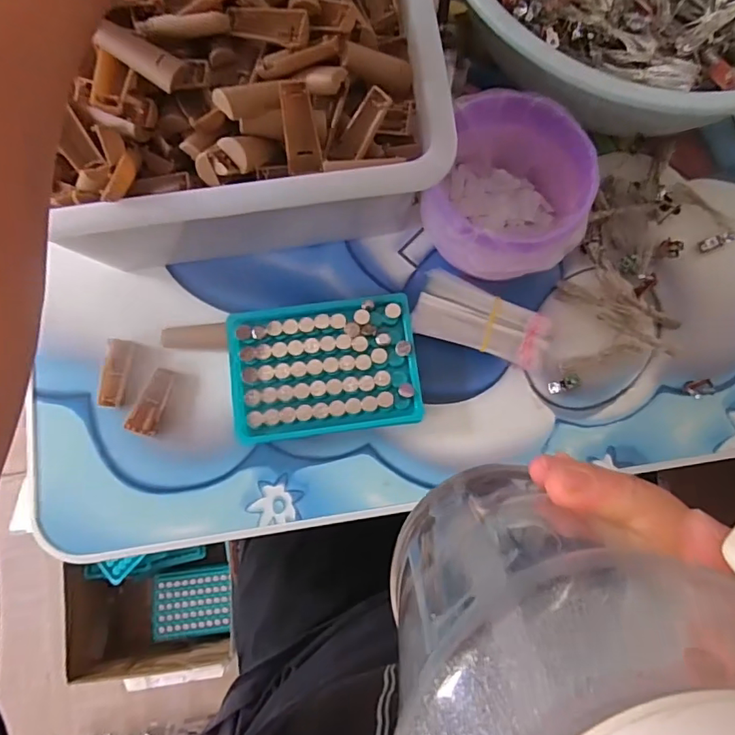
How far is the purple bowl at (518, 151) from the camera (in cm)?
35.7
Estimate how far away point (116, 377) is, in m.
0.369
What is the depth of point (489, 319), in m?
0.377
